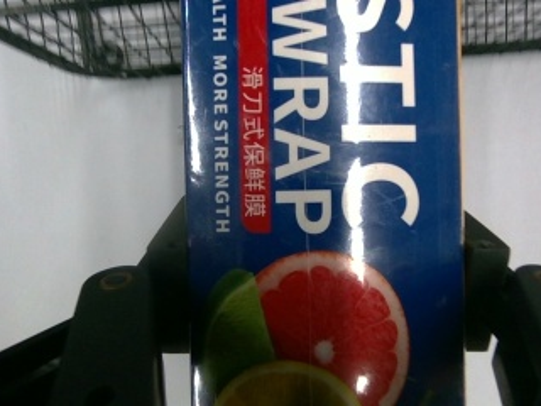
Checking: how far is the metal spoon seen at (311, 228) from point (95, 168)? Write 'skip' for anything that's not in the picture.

skip

Give the pixel coordinates of the box. Write 'skip' for anything that's not in the picture.

(323, 203)

Tell me the distance from the viewpoint to point (237, 32).

roughly 7.2 centimetres

